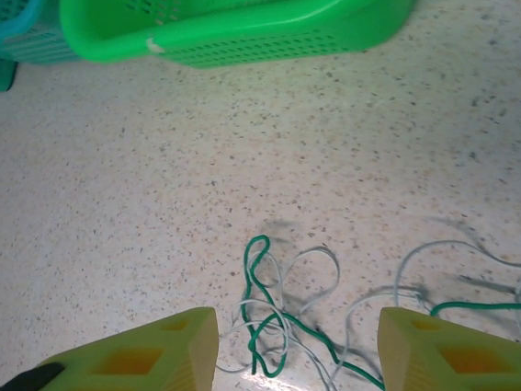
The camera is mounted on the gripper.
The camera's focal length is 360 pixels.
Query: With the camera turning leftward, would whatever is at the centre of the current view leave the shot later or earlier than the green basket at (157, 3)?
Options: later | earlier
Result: earlier
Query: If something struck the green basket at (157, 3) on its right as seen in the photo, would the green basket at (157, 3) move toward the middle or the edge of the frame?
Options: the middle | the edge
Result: the edge
